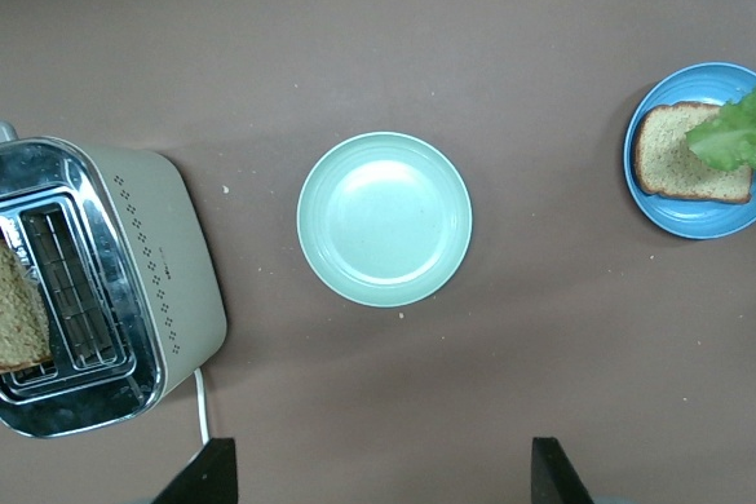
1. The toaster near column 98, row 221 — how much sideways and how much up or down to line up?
9.9 inches left, then 2.8 inches up
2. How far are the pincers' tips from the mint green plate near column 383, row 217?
17.1 inches
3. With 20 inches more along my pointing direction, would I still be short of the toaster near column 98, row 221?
no
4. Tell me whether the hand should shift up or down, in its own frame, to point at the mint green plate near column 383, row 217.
up
